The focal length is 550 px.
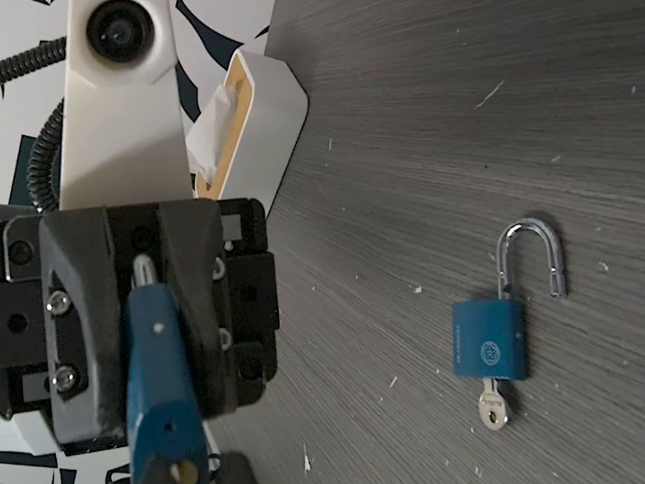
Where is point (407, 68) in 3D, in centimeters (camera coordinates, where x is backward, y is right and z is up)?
(-41.0, 5.8, 11.8)

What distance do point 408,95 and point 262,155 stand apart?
199 millimetres

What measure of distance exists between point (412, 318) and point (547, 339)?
0.10m

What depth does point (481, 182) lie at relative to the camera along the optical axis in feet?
1.10

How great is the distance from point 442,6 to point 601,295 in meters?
0.21

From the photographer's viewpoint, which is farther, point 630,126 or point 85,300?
point 630,126

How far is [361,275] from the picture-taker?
429 millimetres

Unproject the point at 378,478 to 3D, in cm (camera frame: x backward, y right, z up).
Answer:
(-38.0, 2.9, -13.5)

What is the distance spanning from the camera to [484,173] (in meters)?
0.33

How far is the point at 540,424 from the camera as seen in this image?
0.28 meters

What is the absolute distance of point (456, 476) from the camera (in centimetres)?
32.4

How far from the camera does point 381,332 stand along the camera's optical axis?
15.63 inches

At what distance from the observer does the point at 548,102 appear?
0.983ft

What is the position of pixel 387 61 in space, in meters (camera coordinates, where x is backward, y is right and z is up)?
(-0.436, 0.046, 0.132)

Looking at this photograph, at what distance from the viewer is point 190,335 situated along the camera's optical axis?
0.398 feet

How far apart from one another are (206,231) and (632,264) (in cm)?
17.9

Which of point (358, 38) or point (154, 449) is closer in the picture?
point (154, 449)

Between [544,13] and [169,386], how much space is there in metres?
0.28

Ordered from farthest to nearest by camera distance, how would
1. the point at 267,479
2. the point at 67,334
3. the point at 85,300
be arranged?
the point at 267,479, the point at 67,334, the point at 85,300

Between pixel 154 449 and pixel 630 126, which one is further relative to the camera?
pixel 630 126

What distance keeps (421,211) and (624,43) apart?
0.469 ft

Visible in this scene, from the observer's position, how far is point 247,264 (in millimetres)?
200

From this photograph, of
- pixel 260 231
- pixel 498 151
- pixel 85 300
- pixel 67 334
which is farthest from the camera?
pixel 498 151
